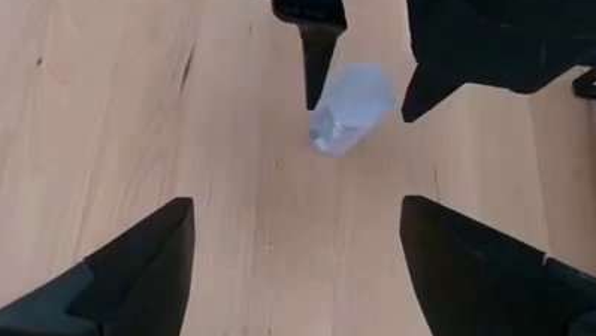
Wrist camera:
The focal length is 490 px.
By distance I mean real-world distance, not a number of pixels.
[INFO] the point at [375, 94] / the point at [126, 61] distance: 15.6 centimetres
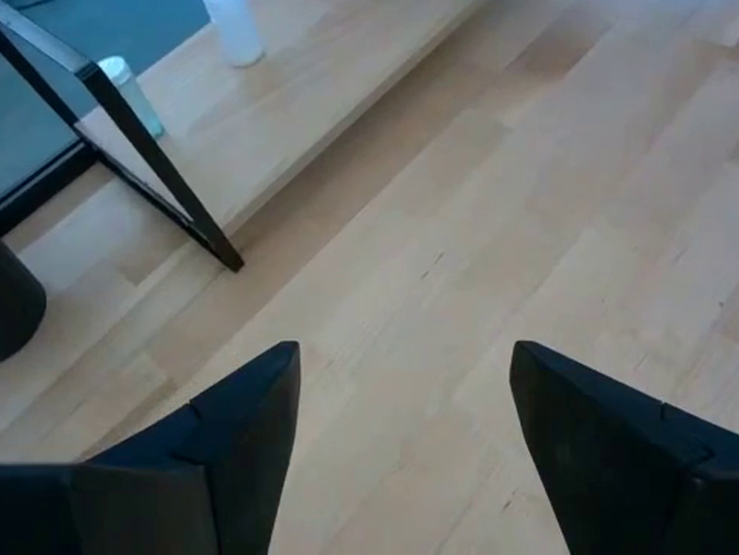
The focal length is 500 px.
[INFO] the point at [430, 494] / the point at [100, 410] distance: 22.6 centimetres
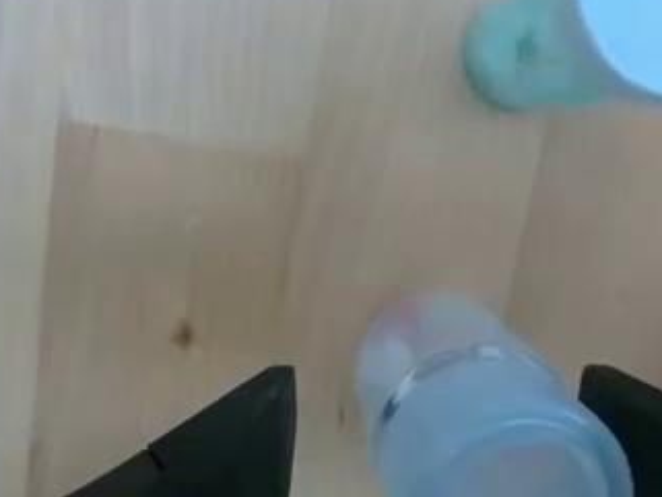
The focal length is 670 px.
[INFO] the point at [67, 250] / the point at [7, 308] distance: 1.7 centimetres
